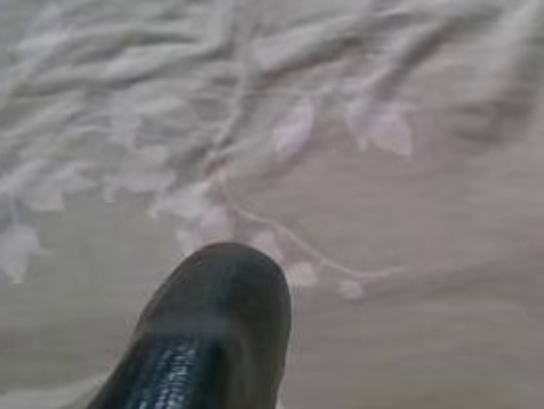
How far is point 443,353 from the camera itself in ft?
1.022

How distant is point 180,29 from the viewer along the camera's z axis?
0.442 m

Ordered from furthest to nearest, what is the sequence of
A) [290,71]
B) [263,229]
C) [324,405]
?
[290,71] > [263,229] > [324,405]

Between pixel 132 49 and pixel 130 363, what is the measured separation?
1.250ft

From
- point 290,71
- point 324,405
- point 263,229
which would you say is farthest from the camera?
point 290,71

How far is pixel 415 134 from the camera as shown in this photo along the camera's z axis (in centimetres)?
37.4

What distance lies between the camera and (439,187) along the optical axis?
355 millimetres

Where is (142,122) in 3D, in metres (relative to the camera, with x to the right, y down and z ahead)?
(-0.061, -0.039, 0.409)

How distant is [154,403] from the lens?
6.6cm

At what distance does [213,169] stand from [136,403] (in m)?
0.322

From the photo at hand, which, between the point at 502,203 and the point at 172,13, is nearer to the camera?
the point at 502,203

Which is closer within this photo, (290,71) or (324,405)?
(324,405)

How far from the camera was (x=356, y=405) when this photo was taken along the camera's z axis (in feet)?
1.006

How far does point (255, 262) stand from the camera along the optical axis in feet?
0.325

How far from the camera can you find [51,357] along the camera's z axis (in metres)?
0.342

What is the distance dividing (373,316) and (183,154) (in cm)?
12.5

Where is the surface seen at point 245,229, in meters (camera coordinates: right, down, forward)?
(-0.011, 0.011, 0.364)

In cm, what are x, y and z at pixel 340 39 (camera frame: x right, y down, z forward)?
(3.5, -8.3, 41.6)

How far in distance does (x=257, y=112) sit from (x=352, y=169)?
6.0 centimetres

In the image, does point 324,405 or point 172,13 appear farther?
point 172,13

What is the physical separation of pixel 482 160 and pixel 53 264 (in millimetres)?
193

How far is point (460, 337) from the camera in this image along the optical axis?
1.030 ft

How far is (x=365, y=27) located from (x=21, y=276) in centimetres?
20.2
